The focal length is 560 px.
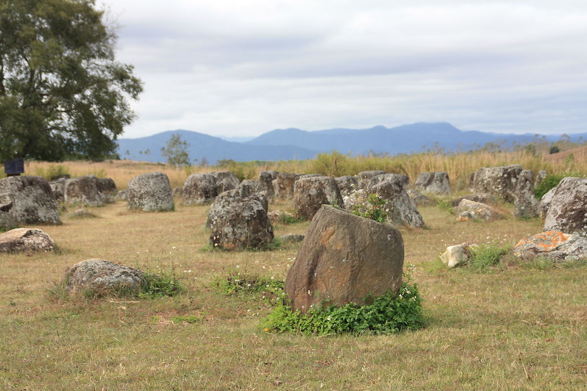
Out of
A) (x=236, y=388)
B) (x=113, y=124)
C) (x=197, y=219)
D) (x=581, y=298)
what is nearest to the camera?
(x=236, y=388)

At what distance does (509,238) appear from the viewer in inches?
447

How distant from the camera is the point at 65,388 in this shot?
14.4 ft

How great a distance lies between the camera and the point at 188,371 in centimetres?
464

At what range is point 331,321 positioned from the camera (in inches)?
217

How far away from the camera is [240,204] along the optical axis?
1134 cm

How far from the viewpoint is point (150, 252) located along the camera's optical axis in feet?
36.1

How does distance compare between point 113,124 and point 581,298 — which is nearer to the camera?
point 581,298

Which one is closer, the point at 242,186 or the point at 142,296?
the point at 142,296

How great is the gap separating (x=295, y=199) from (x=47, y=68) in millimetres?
18186

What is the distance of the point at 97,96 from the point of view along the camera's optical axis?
29.9 meters

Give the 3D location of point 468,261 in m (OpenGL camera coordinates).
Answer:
(2.76, -1.04, -8.80)

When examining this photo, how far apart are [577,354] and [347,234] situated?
88.6 inches

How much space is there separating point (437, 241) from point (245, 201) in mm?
4141

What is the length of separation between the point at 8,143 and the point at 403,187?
68.1 feet

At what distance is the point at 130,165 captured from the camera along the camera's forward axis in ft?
182

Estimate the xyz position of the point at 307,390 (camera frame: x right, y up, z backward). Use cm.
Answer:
(10, -146, -419)

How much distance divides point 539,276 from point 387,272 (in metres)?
3.46

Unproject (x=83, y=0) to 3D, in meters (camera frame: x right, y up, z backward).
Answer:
(-11.63, 10.81, -31.19)

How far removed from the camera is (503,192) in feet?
60.6

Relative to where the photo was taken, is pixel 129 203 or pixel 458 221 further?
pixel 129 203

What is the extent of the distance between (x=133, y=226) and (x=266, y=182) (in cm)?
737

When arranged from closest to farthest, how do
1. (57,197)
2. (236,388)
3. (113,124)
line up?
(236,388) < (57,197) < (113,124)
